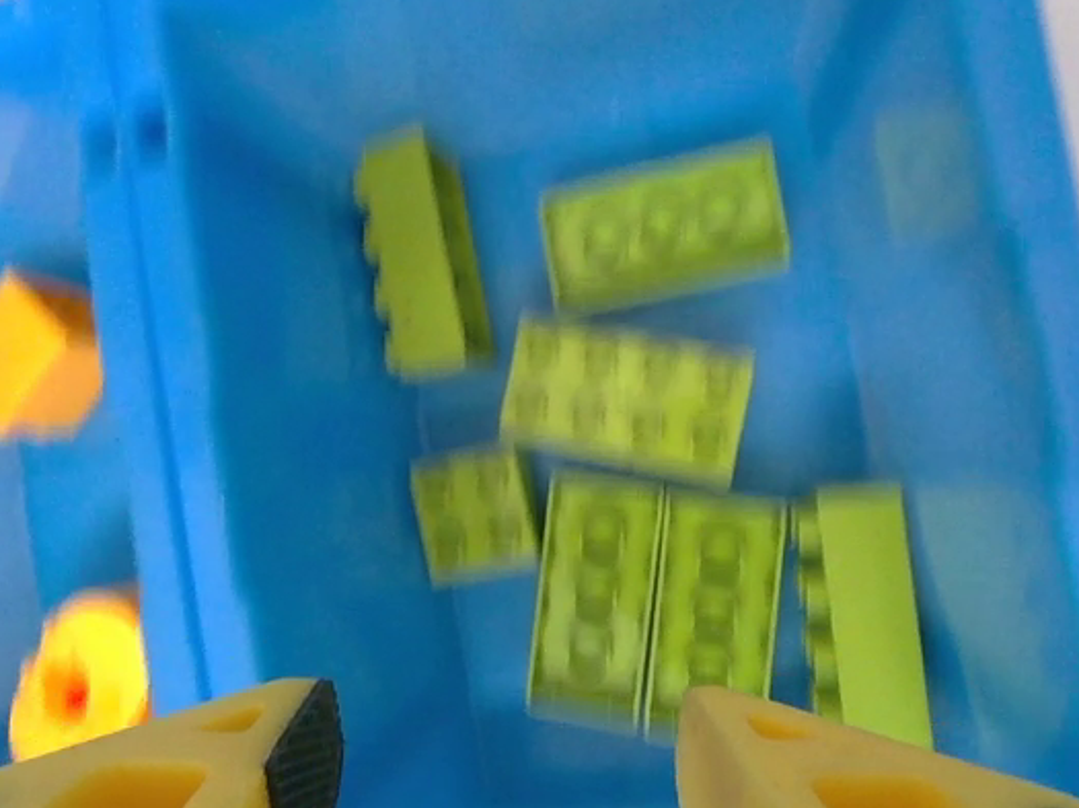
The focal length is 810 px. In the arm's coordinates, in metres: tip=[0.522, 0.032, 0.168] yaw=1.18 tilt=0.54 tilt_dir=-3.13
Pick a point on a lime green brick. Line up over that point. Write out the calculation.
Lime green brick: pixel (664, 229)
Spot straight below the gripper: (612, 565)
Offset right in the picture: about 0.014 m
Offset up in the picture: about 0.094 m
Picture right, in the arm's axes = (cos(yaw), sin(yaw)) = (cos(1.18), sin(1.18)) = (0.381, 0.925)
Picture up, in the arm's axes = (-sin(yaw), cos(yaw)) = (-0.925, 0.381)
Move = offset right * picture right + offset up * picture up = 0.014 * (0.381, 0.925) + 0.094 * (-0.925, 0.381) = (-0.082, 0.049) m
New position = tip + move = (0.522, 0.032) + (-0.082, 0.049) = (0.440, 0.081) m
Distance to move = sqrt((-0.082)^2 + 0.049^2) = 0.096 m
Lined up before moving (within 0.02 m)? 0.096 >= 0.02, so no
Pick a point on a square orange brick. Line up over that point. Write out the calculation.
Square orange brick: pixel (25, 358)
Spot straight below the gripper: (612, 565)
Offset right in the picture: about -0.179 m
Offset up in the picture: about 0.058 m
Picture right, in the arm's axes = (cos(yaw), sin(yaw)) = (cos(1.18), sin(1.18)) = (0.381, 0.925)
Picture up, in the arm's axes = (-sin(yaw), cos(yaw)) = (-0.925, 0.381)
Move = offset right * picture right + offset up * picture up = -0.179 * (0.381, 0.925) + 0.058 * (-0.925, 0.381) = (-0.122, -0.143) m
New position = tip + move = (0.522, 0.032) + (-0.122, -0.143) = (0.400, -0.111) m
Distance to move = sqrt((-0.122)^2 + (-0.143)^2) = 0.188 m
Lined up before moving (within 0.02 m)? 0.188 >= 0.02, so no
